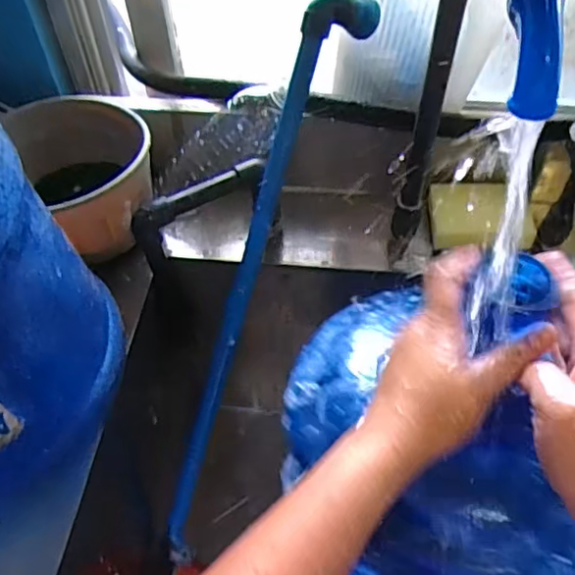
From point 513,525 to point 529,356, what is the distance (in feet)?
0.368

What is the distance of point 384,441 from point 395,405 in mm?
22

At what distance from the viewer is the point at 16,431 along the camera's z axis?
39.4 centimetres

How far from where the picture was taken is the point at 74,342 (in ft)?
1.409

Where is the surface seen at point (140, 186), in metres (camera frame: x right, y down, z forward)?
(-0.144, -0.098, 0.587)

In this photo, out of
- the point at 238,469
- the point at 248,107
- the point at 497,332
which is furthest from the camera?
the point at 238,469

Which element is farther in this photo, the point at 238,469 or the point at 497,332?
the point at 238,469

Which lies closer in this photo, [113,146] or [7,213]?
[7,213]

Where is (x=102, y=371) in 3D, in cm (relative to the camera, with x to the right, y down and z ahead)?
(-14.6, 6.6, 46.4)

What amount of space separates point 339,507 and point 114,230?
374mm

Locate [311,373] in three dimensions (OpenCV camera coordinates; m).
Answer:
(0.018, 0.066, 0.454)

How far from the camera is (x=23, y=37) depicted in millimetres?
615

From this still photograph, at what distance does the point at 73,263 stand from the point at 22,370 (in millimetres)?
96

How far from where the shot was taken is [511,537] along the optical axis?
0.365 m

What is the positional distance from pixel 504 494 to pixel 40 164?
1.801ft

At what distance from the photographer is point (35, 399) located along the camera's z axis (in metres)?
0.398

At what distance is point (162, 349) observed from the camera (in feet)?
2.285

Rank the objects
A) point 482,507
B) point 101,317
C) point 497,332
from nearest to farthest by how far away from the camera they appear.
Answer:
point 497,332 → point 482,507 → point 101,317

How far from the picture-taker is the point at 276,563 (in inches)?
11.63

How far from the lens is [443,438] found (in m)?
0.333

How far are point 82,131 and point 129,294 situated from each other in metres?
0.186

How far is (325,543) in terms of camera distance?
0.305 metres

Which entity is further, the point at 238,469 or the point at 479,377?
the point at 238,469
